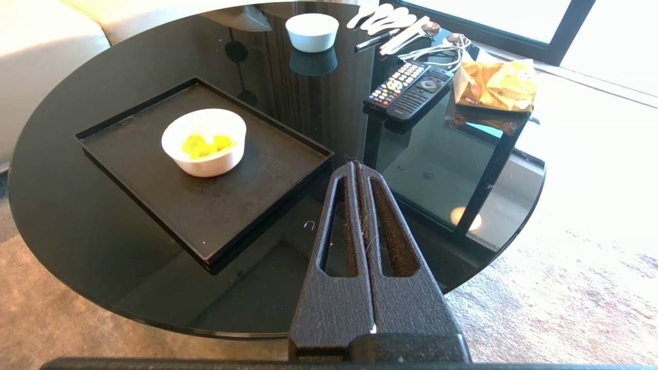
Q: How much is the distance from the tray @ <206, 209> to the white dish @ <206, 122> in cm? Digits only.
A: 15.8
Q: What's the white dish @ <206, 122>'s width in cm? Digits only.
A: 11.7
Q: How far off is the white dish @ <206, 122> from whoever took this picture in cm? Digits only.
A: 52.5
